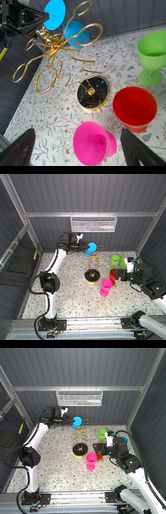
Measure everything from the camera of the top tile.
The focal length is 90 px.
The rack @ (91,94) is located 34 cm from the end effector's fingertips.
